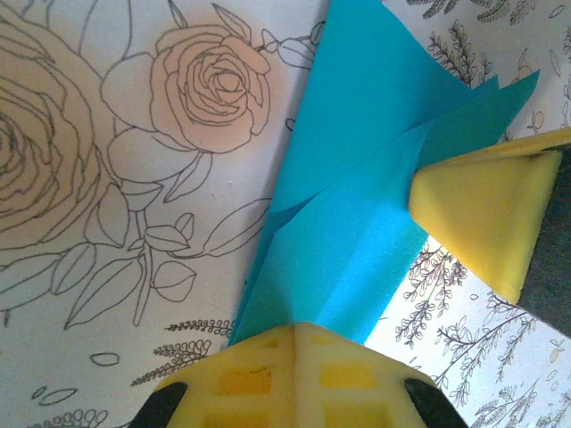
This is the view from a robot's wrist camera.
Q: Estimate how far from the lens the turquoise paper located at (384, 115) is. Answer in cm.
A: about 9.4 cm
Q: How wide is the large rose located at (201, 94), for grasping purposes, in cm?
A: about 2.4 cm
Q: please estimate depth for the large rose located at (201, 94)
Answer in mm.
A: about 72 mm
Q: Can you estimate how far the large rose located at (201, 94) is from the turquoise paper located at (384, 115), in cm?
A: about 5.0 cm
